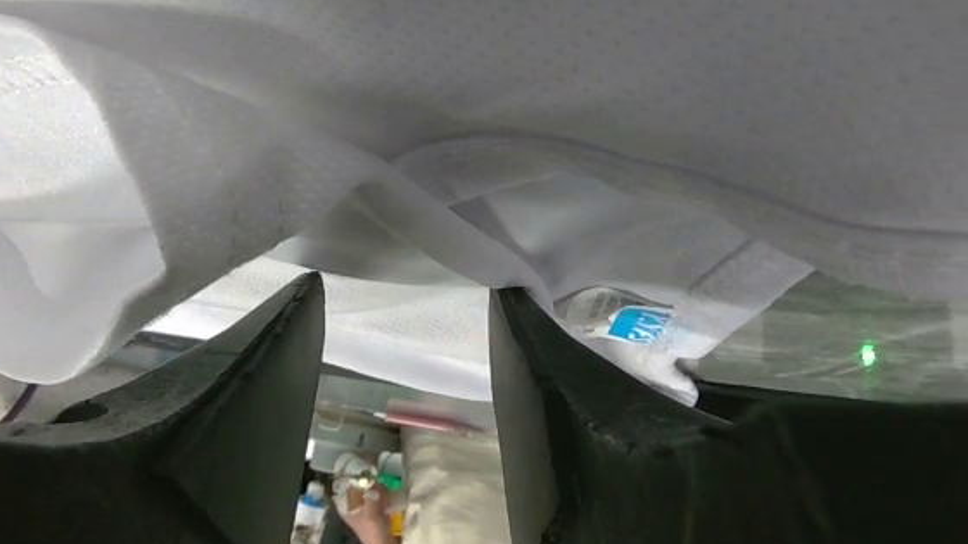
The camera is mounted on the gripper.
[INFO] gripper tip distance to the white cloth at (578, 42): 8.4 cm
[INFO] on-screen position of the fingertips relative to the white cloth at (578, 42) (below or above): below
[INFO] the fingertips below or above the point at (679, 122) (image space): below
